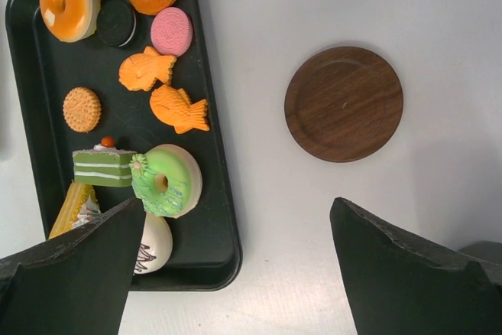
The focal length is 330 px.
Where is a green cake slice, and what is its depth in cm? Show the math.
Location: (102, 166)
Opposite edges: (102, 186), (104, 150)
Apparent span = sqrt((104 - 102)**2 + (186 - 150)**2) = 36 px
Actual span ~ 3.7 cm
Distance from the camera = focal length * actual span / apparent span = 330 * 3.7 / 36 = 33.9 cm
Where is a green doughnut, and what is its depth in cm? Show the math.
Location: (167, 177)
Opposite edges: (166, 144), (166, 216)
Apparent span = 216 - 144 = 72 px
Actual span ~ 6.6 cm
Distance from the camera = focal length * actual span / apparent span = 330 * 6.6 / 72 = 30.2 cm
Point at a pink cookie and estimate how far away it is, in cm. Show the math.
Location: (172, 30)
Opposite edges: (171, 7), (171, 54)
Apparent span = 54 - 7 = 47 px
Actual span ~ 4.3 cm
Distance from the camera = focal length * actual span / apparent span = 330 * 4.3 / 47 = 30.2 cm
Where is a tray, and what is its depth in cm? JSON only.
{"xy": [56, 66], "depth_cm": 37.6}
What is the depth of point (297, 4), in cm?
26.7
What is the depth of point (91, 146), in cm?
36.8
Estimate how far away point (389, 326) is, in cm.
9.2
